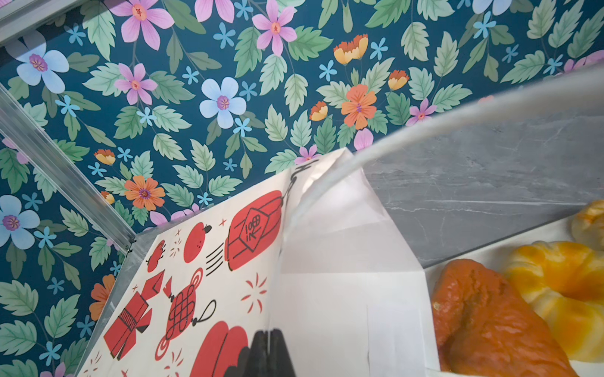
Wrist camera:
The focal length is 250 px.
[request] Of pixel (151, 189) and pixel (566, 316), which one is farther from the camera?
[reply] pixel (151, 189)
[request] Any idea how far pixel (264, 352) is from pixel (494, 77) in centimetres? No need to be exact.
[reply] 66cm
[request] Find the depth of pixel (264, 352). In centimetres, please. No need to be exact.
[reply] 8cm
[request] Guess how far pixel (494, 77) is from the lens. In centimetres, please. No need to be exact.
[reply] 56cm
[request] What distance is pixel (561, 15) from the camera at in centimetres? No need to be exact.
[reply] 52cm
